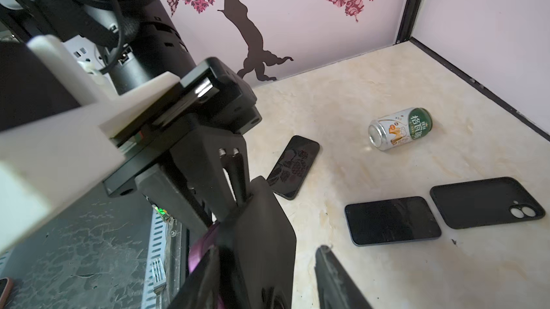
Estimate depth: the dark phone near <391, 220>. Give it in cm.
Maybe 39.2 cm.

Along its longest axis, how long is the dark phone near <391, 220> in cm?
I'd put the dark phone near <391, 220> at 14.7 cm.

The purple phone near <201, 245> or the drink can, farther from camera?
The drink can lies farther out.

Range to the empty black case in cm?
38.8 cm or so.

